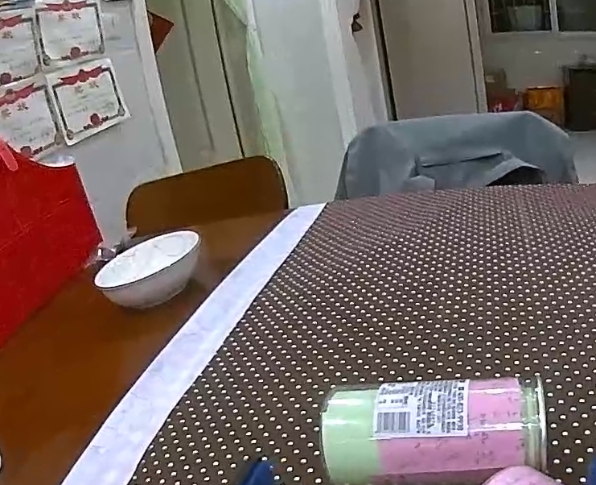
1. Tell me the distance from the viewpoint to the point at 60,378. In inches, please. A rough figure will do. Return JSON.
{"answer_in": 22}
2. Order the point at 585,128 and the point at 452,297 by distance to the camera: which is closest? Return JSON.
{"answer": "point at 452,297"}
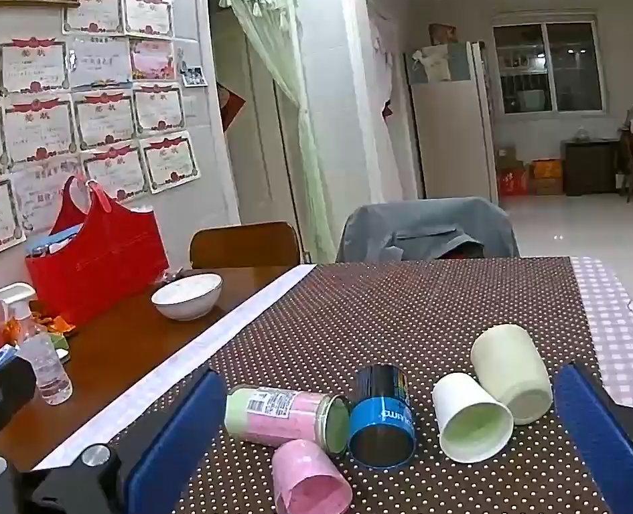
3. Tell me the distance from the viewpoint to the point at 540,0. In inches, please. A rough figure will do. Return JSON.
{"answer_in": 147}
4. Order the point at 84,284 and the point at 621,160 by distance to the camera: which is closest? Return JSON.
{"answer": "point at 84,284"}
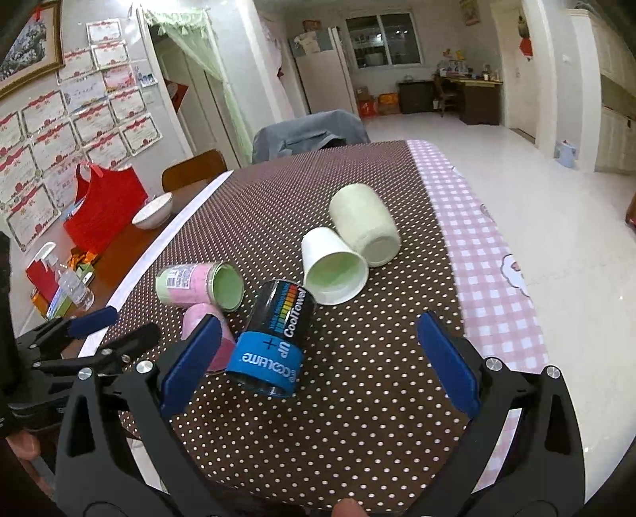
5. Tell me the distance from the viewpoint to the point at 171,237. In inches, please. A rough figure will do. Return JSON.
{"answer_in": 22}
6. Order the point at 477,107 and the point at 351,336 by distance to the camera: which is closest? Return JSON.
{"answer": "point at 351,336"}
